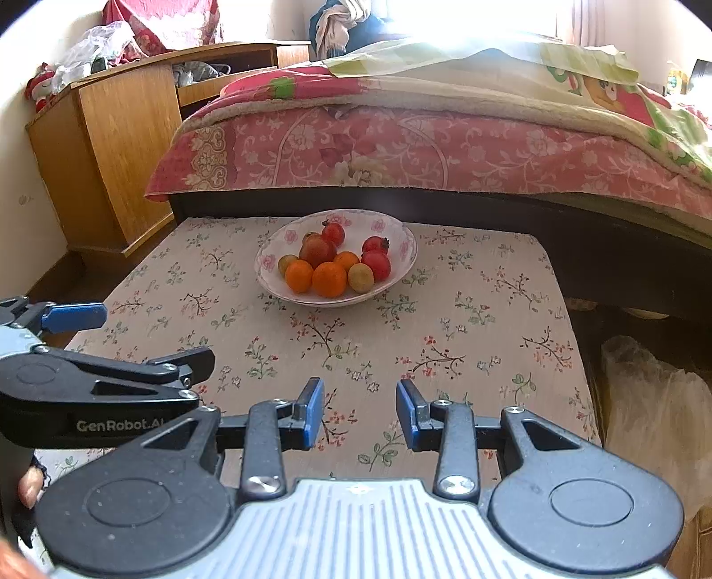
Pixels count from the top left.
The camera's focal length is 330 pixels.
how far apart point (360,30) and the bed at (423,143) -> Estimated: 2.495 metres.
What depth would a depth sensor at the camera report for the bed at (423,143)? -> It's about 0.386 metres away.
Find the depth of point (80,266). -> Around 0.915 metres.
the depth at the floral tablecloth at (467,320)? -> Depth: 0.312 metres.
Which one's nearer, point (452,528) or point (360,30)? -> Point (452,528) is the nearer one.
